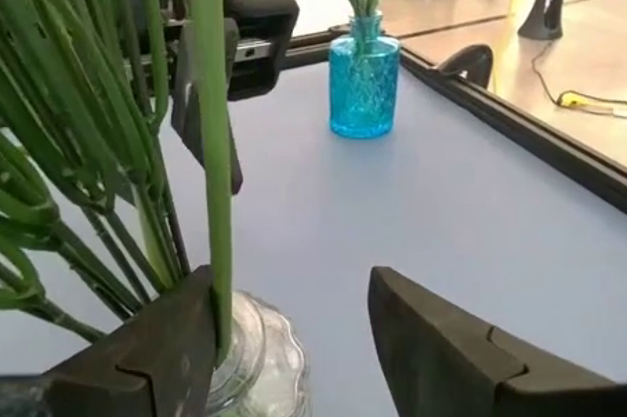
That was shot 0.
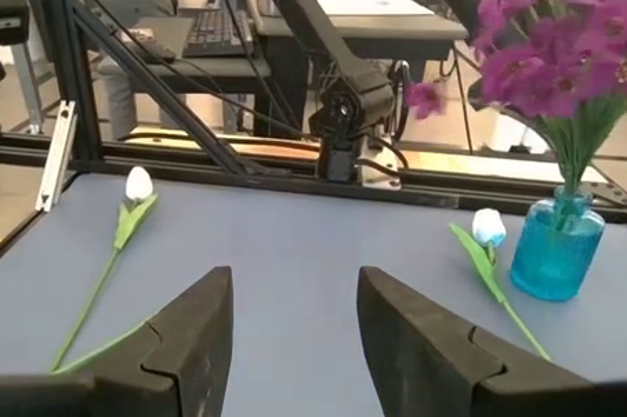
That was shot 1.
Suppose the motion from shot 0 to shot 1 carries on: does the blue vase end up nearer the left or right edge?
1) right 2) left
1) right
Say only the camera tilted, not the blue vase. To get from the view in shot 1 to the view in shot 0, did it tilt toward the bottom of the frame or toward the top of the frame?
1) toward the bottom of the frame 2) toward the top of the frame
1) toward the bottom of the frame
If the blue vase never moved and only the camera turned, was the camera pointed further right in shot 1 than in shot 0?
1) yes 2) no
2) no
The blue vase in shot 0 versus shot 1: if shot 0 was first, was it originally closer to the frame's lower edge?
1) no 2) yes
1) no
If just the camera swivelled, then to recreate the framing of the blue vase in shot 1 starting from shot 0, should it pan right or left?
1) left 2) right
1) left
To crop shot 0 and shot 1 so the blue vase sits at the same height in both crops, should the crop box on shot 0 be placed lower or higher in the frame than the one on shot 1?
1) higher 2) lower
1) higher
